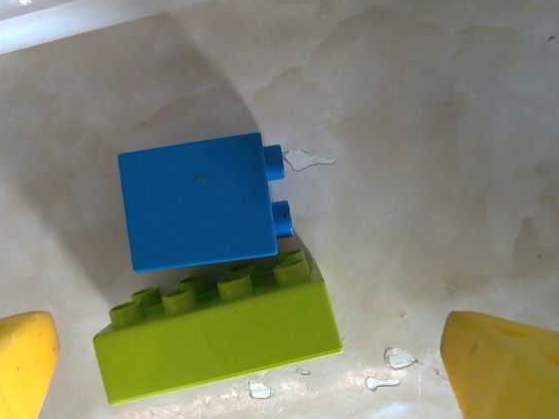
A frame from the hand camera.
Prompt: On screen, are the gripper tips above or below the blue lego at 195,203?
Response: below

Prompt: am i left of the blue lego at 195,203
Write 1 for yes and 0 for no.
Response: 0

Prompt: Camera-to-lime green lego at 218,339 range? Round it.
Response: 10 cm

